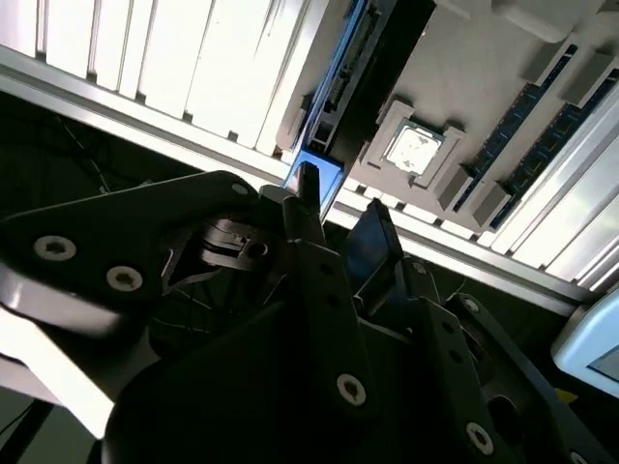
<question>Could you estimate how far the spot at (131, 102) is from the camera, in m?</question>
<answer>0.310</answer>
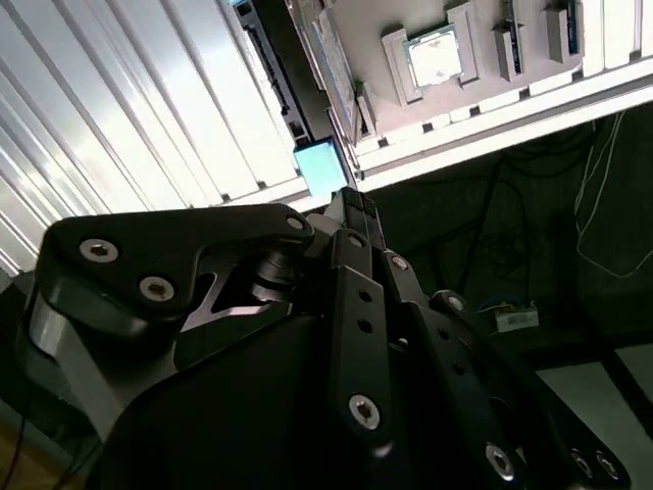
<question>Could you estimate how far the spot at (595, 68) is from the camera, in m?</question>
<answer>0.310</answer>
